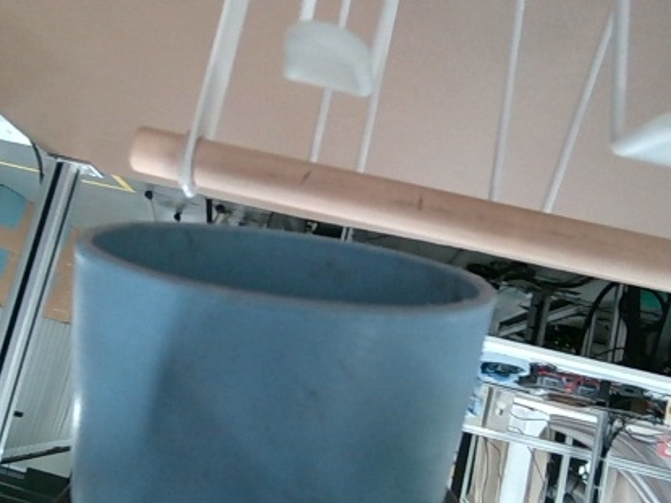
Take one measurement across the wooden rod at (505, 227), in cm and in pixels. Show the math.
Physical span ≈ 1.4 cm
Endpoints: (499, 256), (510, 205)
Span in the image = √((510 − 499)² + (256 − 205)²) = 52 px
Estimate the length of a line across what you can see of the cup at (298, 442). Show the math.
Physical span ≈ 7.1 cm
Endpoints: (73, 440), (456, 445)
Span in the image = √((456 − 73)² + (445 − 440)²) = 383 px
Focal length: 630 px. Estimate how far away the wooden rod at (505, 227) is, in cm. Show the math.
Depth = focal length × physical span ÷ span in the image = 630 × 1.4 ÷ 52 = 17.0 cm
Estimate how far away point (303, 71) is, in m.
0.137
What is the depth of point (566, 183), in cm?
56.7
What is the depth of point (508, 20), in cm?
35.9
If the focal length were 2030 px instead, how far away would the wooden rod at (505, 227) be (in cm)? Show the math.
Depth = focal length × physical span ÷ span in the image = 2030 × 1.4 ÷ 52 = 54.7 cm
